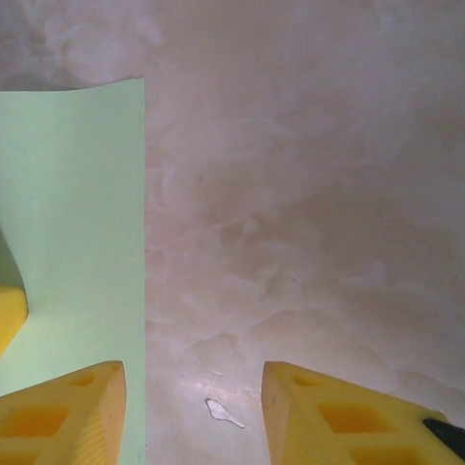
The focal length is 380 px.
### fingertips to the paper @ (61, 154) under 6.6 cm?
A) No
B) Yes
A) No

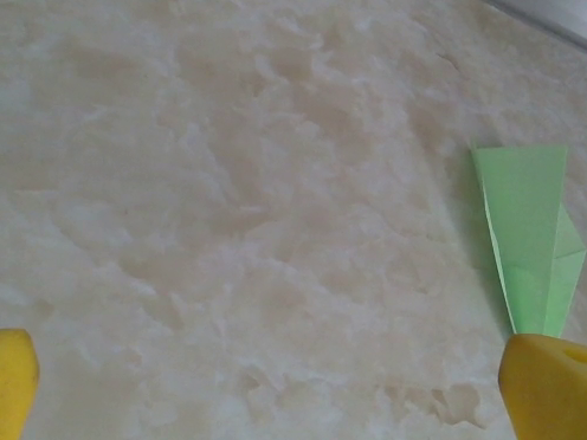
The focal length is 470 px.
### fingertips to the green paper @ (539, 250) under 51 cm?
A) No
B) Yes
B) Yes

